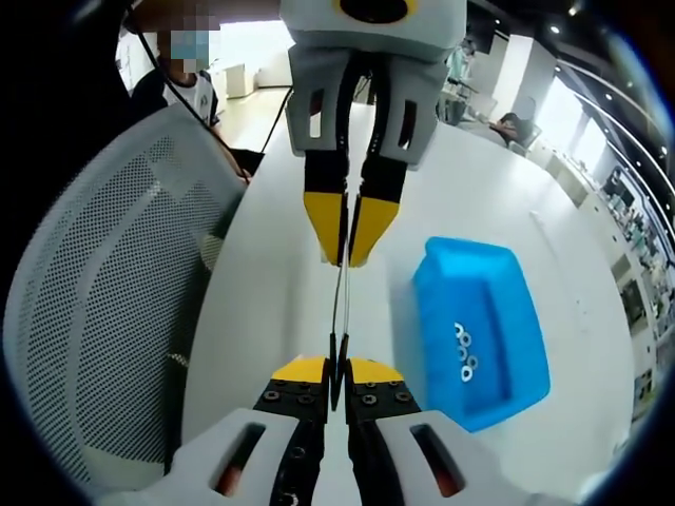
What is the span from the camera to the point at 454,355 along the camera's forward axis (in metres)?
0.133

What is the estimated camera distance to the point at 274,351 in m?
0.167

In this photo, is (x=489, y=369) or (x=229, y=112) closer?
(x=489, y=369)

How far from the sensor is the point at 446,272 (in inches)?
8.78

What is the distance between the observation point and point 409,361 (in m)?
0.174

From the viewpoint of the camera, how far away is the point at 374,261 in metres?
0.233

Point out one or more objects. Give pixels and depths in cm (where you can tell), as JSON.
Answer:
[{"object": "tweezers", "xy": [333, 348]}, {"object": "washers", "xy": [464, 354]}, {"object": "container", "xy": [506, 315], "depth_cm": 19.0}]

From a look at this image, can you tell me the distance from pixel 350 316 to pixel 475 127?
97.23 inches

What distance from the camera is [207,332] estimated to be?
0.165 meters

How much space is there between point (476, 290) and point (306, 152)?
9.05 inches

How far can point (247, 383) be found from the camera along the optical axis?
0.147 metres

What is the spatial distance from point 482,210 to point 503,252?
0.162 metres

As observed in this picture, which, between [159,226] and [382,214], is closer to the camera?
[382,214]

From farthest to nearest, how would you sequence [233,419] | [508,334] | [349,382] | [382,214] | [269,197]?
[269,197] → [508,334] → [382,214] → [349,382] → [233,419]

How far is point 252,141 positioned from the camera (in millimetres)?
1801

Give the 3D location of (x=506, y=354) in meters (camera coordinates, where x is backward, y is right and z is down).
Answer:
(-0.173, 0.178, 0.103)

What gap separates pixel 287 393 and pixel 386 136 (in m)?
0.122

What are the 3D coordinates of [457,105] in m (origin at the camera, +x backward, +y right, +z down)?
(-1.683, 1.215, -1.583)
